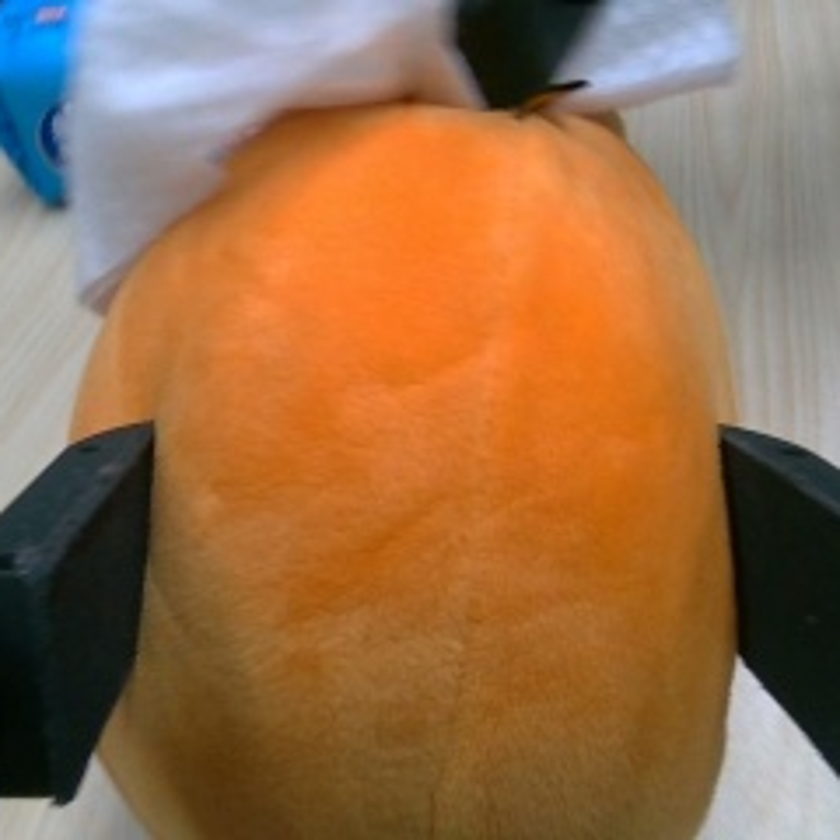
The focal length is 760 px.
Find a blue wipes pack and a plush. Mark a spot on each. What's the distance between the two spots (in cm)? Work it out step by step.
Blue wipes pack: pixel (19, 113), depth ~ 29.9 cm
Plush: pixel (407, 341), depth ~ 7.7 cm
Gap across the image ~ 18.0 cm
Depth gap = 29.9 - 7.7 = 22.2 cm
Distance = sqrt(gap across the image**2 + depth gap**2) = sqrt(18.0**2 + 22.2**2) = 28.6 cm
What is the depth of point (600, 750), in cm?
7.1
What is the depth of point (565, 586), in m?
0.07
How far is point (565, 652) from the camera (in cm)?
7.1
